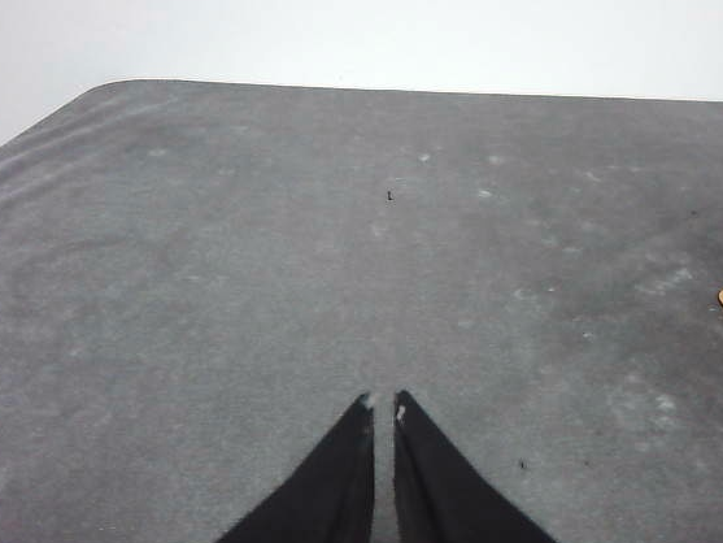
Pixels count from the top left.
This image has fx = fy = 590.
**Which object, point column 116, row 282 or point column 589, row 65, has more distance to the camera?**
point column 589, row 65

**By how much does the camera's distance to point column 313, row 160 exceed its distance to point column 88, row 468? No need to be exact.**
About 277 mm further away.

**How far back from the lens is point column 416, row 189? No need to be exact.**
About 485 mm from the camera.

**820 mm: is point column 338, row 142 farther than that from the camera? True or false?**
False.

**How far from the camera would you say point column 222, row 294 is? No need to be exact.**
Estimated at 361 mm.

**I want to know how far point column 88, row 468 is from point column 313, row 160. No need to be exact.**
It's about 340 mm.

